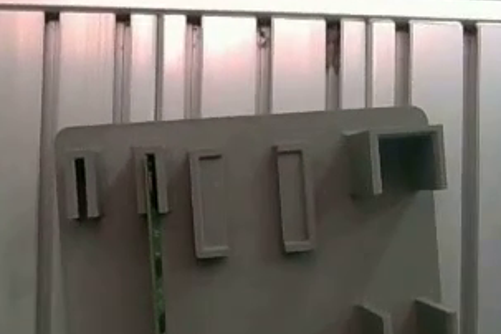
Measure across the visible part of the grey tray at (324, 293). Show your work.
Physical size ≈ 20.5 cm
Edge pixels: (67, 309), (438, 287)
Apparent size = sqrt((438 - 67)^2 + (309 - 287)^2) = 372 px
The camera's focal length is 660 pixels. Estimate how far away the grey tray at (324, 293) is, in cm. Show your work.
Depth = focal length * physical size / apparent size = 660 * 20.5 / 372 = 36.4 cm
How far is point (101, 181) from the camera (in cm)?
35.4
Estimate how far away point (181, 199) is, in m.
0.36
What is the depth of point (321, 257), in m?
0.36
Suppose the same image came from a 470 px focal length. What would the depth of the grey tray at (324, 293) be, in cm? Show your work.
Depth = focal length * physical size / apparent size = 470 * 20.5 / 372 = 25.9 cm
